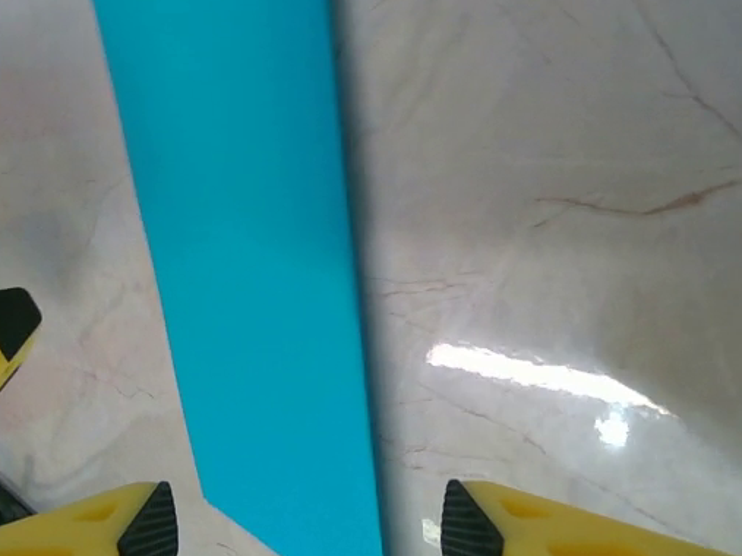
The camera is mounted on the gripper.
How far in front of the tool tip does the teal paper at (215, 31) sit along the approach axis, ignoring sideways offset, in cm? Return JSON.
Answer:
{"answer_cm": 8.9}
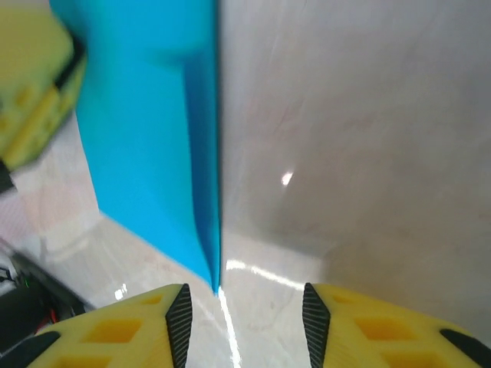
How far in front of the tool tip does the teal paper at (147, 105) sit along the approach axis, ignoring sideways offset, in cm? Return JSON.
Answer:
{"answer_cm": 4.8}
